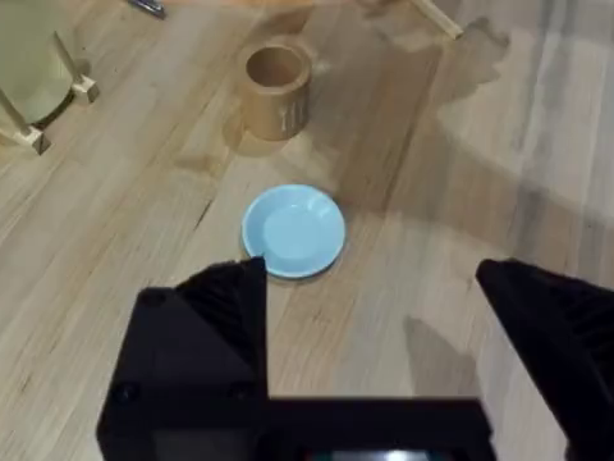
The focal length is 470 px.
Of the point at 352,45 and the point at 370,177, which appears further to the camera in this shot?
the point at 352,45

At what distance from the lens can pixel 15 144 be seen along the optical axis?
39.1 cm

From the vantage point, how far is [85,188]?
37.4 cm

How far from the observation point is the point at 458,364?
32.8cm

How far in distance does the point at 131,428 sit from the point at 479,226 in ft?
1.09

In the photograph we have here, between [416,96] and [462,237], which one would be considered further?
[416,96]

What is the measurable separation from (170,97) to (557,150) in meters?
0.34

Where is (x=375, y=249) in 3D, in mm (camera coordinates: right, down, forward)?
(52, 14, 364)

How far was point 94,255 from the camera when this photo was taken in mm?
348

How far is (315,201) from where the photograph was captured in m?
0.37

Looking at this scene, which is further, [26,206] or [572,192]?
[572,192]

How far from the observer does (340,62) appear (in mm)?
451

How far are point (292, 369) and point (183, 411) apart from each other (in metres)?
0.23

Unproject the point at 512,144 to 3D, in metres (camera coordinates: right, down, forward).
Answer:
(0.175, -0.074, 0.416)

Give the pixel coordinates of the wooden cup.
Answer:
(276, 88)

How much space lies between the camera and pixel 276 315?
0.34m

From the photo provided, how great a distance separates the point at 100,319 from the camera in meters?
0.33

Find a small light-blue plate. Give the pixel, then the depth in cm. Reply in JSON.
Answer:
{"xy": [294, 231], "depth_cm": 36.3}
